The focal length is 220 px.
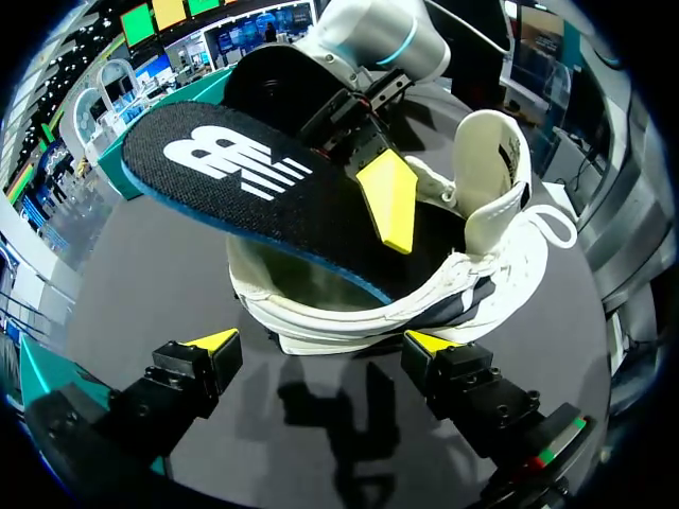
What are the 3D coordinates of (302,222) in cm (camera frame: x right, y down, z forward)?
(-0.9, -1.0, 7.4)

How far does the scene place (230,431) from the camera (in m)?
0.142

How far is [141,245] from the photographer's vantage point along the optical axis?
279 millimetres

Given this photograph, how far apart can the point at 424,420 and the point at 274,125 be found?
10.10 inches

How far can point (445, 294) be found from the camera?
0.106 m

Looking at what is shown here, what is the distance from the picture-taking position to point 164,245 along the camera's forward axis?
270 mm

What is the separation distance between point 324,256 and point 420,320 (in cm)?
8.4

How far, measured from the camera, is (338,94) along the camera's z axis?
0.387ft

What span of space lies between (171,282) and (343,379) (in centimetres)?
23.5

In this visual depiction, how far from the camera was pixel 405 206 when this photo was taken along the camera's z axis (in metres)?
0.082

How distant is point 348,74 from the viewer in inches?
6.89

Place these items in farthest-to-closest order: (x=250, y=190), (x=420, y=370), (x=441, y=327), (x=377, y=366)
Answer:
1. (x=377, y=366)
2. (x=441, y=327)
3. (x=420, y=370)
4. (x=250, y=190)

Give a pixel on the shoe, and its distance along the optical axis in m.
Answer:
[477, 265], 0.102 m

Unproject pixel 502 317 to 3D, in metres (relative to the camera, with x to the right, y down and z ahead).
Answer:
(0.149, 0.057, 0.146)

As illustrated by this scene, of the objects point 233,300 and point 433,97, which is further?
point 433,97

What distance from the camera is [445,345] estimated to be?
89 millimetres

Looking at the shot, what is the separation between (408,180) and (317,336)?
0.323 ft

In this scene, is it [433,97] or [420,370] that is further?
[433,97]
